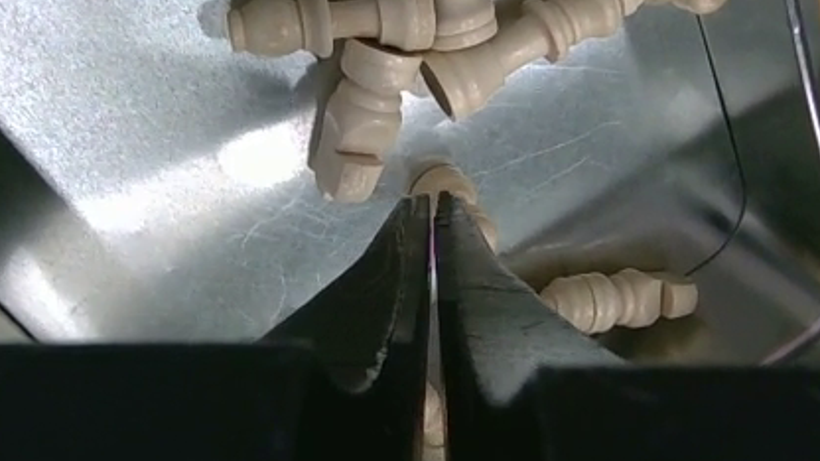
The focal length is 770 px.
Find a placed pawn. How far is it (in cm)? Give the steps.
Pixel: (273, 26)
Edge pixels: (228, 23), (435, 11)
Apparent size = sqrt((435 - 228)^2 + (23 - 11)^2) = 207 px
Real size ≈ 4.4 cm
Distance from the camera = focal length * real size / apparent size = 770 * 4.4 / 207 = 16.4 cm
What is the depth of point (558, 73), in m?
0.20
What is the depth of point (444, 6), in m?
0.17
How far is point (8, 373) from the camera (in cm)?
3.4
